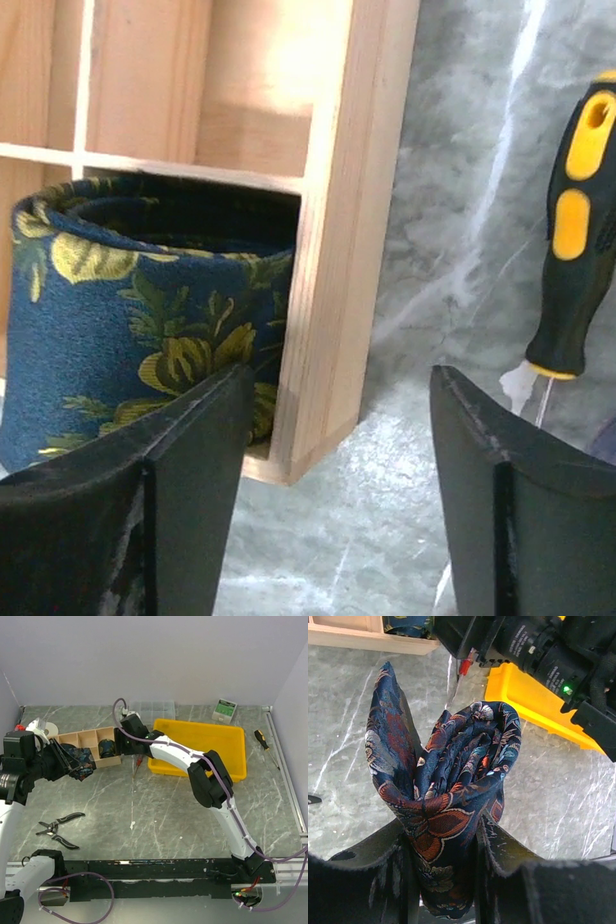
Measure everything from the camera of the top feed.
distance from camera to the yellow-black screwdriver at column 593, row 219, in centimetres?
13.9 centimetres
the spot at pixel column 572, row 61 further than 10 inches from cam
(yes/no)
no
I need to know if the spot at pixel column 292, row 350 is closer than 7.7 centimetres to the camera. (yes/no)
no
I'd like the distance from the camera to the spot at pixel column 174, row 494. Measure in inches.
3.7 inches
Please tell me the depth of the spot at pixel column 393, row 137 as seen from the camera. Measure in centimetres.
17.5 centimetres
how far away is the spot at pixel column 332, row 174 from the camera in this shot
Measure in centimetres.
13.8 centimetres
